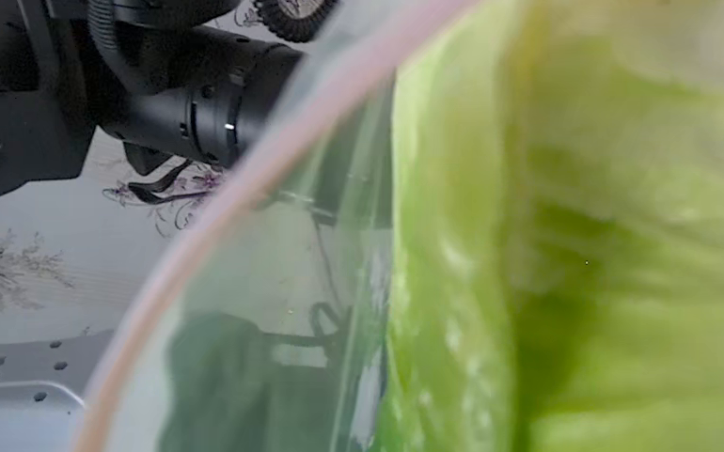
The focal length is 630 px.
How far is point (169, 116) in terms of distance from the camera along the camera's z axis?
0.288 meters

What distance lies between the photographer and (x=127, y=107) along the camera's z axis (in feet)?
0.964

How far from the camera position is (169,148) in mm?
298

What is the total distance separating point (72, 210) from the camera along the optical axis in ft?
2.385

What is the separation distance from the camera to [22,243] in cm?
73.2

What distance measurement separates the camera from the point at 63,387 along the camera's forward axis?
40.5 cm

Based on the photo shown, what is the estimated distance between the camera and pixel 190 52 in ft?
0.938

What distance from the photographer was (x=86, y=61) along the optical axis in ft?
0.953

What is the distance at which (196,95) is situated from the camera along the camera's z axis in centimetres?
28.3
